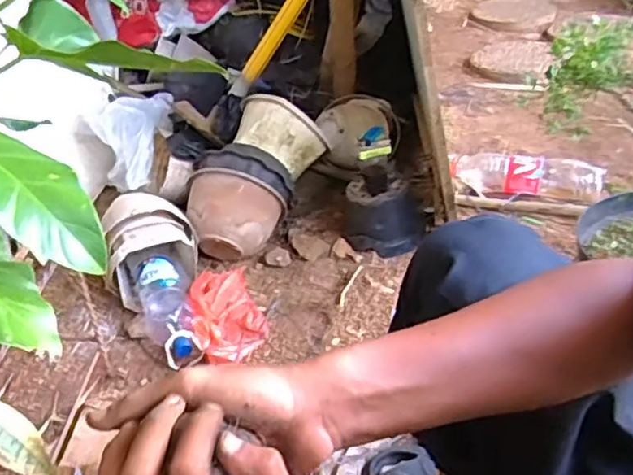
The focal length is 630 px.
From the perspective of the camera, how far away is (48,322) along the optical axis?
51.2 cm

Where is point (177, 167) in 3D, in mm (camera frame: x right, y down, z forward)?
(-313, -158, 1409)

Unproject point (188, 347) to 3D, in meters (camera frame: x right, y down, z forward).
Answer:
(-0.224, 0.193, 1.100)

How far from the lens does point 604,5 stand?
2.353m

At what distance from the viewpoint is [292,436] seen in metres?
0.351

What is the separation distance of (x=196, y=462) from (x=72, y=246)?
26.8cm

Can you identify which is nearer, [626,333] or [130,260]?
[626,333]

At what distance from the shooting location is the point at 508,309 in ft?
1.298

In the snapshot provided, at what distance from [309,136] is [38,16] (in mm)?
833

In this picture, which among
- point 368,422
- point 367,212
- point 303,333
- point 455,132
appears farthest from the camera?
point 455,132

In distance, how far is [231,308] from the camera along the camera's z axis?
47.05 inches

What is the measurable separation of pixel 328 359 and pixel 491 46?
1.984 m

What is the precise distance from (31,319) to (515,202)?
1.128 metres

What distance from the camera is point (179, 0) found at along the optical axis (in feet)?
5.847

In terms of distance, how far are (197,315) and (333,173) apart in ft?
1.855

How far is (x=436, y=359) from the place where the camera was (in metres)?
0.376

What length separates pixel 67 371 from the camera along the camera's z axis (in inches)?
44.47

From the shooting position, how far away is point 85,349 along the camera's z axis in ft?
3.820

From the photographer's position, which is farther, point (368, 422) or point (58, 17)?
point (58, 17)

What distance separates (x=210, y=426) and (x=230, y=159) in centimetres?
102.5

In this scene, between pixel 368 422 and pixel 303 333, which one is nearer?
pixel 368 422

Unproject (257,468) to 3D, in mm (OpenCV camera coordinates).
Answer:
(-29, 113, 309)

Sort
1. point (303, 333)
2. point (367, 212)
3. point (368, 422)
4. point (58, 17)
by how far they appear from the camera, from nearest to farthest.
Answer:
point (368, 422) < point (58, 17) < point (303, 333) < point (367, 212)
